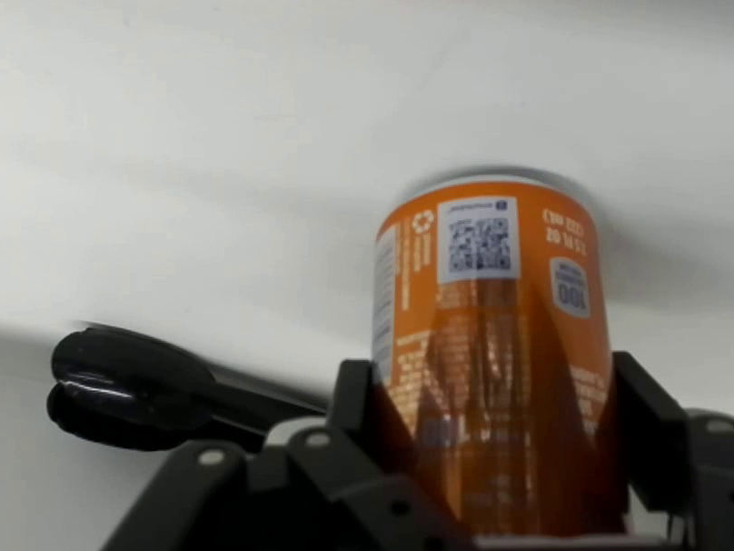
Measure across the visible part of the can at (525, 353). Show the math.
True size ≈ 5.2 cm
Edge pixels: (375, 371), (609, 344)
Size in pixels = √((609 − 375)² + (371 − 344)²) = 236 px
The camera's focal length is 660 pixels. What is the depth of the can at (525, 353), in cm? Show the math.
Depth = focal length × true size ÷ size in pixels = 660 × 5.2 ÷ 236 = 14.5 cm
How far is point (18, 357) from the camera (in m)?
0.35
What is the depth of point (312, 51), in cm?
13.8
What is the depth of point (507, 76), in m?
0.14
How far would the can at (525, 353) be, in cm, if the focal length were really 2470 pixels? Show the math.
Depth = focal length × true size ÷ size in pixels = 2470 × 5.2 ÷ 236 = 54.4 cm
